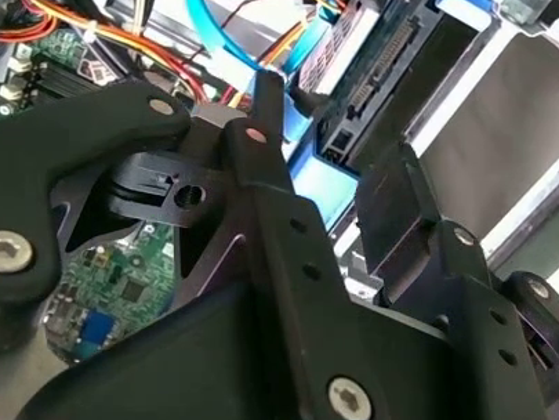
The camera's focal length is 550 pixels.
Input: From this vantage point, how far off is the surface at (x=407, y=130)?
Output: The depth is 19.0 cm.
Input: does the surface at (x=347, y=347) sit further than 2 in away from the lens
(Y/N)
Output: Y.
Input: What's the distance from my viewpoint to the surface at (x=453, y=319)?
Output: Approximately 9.7 cm.
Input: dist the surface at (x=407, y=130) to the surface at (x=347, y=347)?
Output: I'd say 13.1 cm.
